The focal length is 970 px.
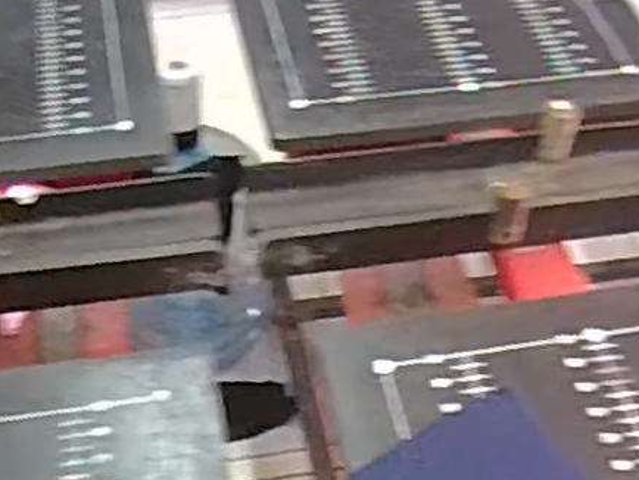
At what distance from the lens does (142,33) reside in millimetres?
963

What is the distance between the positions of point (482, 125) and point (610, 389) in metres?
0.28

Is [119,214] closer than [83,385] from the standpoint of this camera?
No

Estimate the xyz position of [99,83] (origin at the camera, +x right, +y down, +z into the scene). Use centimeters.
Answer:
(-20.4, -14.6, 88.6)

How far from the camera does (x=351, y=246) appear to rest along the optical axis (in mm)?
794

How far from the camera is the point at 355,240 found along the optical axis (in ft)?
2.61

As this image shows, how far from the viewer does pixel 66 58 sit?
0.91 metres

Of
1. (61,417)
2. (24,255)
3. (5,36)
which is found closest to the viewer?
(61,417)

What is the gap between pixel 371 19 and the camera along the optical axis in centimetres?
98.8

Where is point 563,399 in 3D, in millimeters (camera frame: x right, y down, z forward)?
(171, 112, 706)

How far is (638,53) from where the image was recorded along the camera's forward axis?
986 mm

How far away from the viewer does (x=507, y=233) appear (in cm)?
77.2

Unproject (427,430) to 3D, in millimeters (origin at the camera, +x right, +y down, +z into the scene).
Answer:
(74, 130, 681)

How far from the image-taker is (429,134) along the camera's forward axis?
0.89 meters

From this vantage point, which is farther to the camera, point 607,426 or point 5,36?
point 5,36

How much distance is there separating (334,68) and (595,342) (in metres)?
0.36

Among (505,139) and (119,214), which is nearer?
(119,214)

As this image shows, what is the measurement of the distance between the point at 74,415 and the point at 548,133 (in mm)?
449

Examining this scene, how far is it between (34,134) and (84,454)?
29.7 centimetres

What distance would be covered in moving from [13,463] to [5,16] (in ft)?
1.64

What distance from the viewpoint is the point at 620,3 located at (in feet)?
3.42

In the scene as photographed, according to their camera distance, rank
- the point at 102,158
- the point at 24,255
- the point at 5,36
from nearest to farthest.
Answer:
1. the point at 24,255
2. the point at 102,158
3. the point at 5,36

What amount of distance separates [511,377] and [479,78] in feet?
1.08
